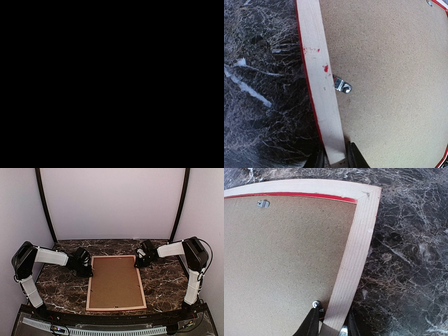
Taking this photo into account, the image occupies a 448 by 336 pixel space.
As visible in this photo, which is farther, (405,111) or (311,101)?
(405,111)

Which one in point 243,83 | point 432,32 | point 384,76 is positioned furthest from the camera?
point 432,32

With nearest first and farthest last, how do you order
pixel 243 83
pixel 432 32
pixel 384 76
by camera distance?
pixel 243 83, pixel 384 76, pixel 432 32

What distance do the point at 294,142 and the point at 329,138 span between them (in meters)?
0.031

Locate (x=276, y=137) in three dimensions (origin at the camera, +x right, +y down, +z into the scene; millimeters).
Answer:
(-47, 44, 86)

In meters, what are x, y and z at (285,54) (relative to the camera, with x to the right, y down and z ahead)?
(-0.036, -0.023, 0.084)

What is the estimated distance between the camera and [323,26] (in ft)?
0.285

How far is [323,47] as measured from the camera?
0.086 meters

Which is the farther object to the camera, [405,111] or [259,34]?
[405,111]

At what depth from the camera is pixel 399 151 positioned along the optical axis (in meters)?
0.118

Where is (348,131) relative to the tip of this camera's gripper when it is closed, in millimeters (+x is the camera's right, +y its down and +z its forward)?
(11, -14, 5)

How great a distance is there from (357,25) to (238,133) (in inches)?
5.56

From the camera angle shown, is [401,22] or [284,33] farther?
[401,22]

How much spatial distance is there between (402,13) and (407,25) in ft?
0.050

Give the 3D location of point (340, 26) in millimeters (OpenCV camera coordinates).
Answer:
(6, -48, 91)

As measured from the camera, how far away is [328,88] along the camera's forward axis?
0.286 feet

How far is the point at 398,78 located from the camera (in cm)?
10.8

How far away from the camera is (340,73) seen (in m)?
0.093

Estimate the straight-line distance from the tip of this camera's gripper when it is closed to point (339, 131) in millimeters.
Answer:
17

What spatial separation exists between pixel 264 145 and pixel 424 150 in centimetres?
23.0

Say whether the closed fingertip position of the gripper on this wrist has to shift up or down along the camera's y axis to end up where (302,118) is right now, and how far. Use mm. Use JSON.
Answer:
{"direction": "up", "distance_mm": 27}

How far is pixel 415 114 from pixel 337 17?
5.45 inches

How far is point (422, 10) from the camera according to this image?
122 mm

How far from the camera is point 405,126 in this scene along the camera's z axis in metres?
0.116

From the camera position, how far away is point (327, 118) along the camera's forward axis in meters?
0.087

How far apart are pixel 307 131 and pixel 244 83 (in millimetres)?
64

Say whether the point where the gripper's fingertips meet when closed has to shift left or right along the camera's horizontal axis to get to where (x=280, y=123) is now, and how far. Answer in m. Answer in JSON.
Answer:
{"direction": "left", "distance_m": 0.044}
